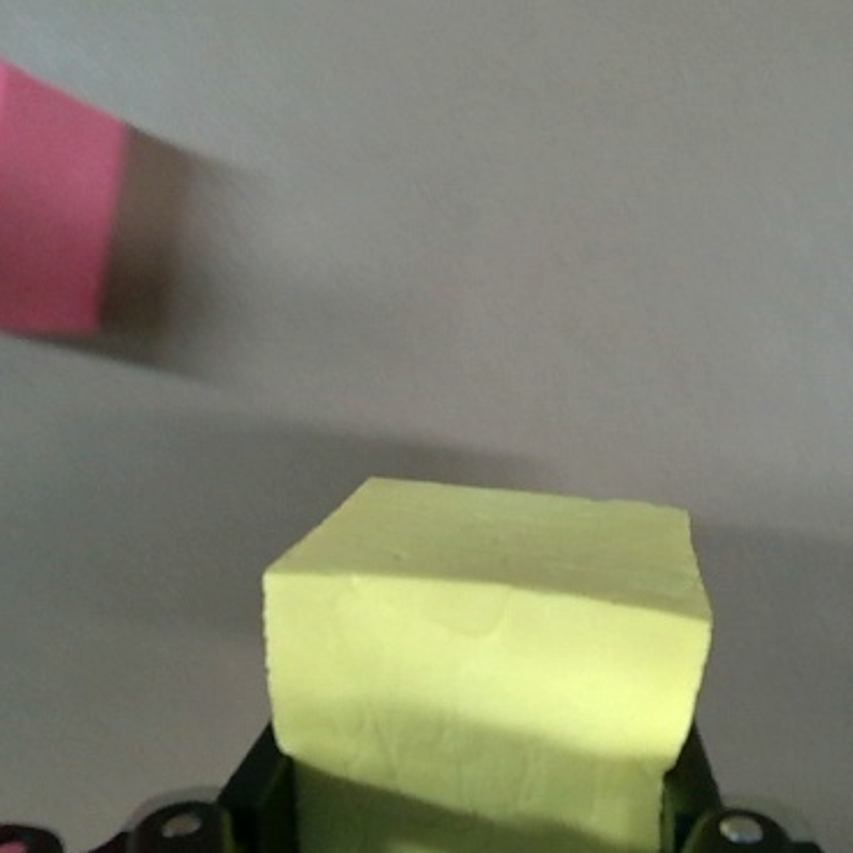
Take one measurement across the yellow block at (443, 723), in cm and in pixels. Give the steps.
True size ≈ 5.9 cm
Edges: (272, 707), (679, 746)
Size in the image = √((679 - 272)² + (746 - 707)²) = 409 px
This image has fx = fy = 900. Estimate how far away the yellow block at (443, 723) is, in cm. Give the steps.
Depth = focal length · true size / size in the image = 900 · 5.9 / 409 = 13.0 cm
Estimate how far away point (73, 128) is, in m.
0.229
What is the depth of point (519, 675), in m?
0.126
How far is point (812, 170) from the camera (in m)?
0.248
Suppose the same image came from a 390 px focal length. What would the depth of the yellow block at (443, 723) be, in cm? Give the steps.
Depth = focal length · true size / size in the image = 390 · 5.9 / 409 = 5.6 cm
